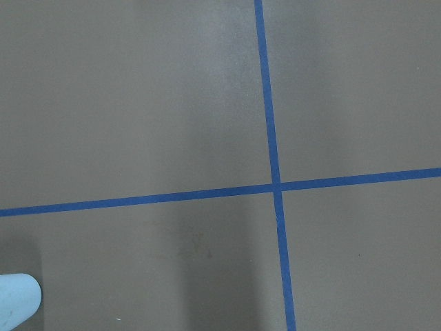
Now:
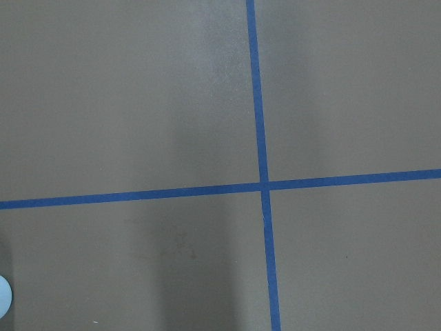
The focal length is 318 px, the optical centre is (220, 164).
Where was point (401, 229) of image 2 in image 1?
[413, 227]
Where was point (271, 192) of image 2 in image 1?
[283, 192]
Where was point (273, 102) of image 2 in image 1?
[283, 106]
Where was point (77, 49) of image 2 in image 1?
[97, 62]
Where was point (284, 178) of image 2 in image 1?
[295, 179]
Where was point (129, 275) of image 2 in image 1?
[149, 274]
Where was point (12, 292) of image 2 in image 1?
[42, 292]
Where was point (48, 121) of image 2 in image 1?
[72, 130]
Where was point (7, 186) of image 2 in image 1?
[36, 192]
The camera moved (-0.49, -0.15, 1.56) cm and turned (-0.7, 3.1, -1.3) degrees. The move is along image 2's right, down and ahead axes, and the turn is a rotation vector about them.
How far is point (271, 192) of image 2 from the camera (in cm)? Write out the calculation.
Match in image 1: (283, 192)
Lens distortion: small
With the camera's turn undone = (283, 192) rotated by (0.7, -3.1, 1.3) degrees = (265, 189)
Parallax in x = 265 - 271 = -6 px, too small to triangulate
Depth by eye ≈ 36.6 cm
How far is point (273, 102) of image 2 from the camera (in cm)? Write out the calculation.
Match in image 1: (283, 106)
Lens distortion: small
With the camera's turn undone = (283, 106) rotated by (0.7, -3.1, 1.3) degrees = (267, 104)
Parallax in x = 267 - 273 = -6 px, too small to triangulate
Depth by eye ≈ 37.7 cm
